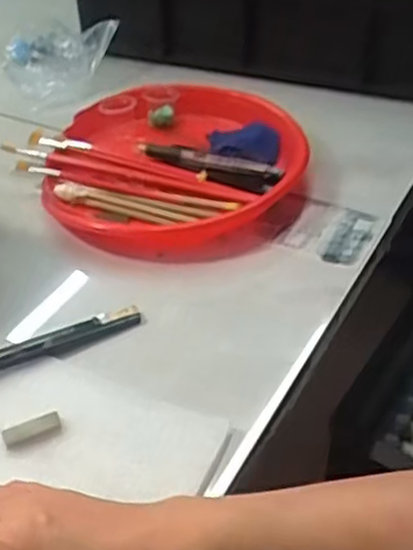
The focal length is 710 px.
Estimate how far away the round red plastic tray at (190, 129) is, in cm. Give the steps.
Edges: (42, 180), (307, 180)
Real size ~ 25.1 cm
Size in pixels = 307 - 42 = 265 px
Distance = focal length * real size / size in pixels = 710 * 25.1 / 265 = 67.2 cm
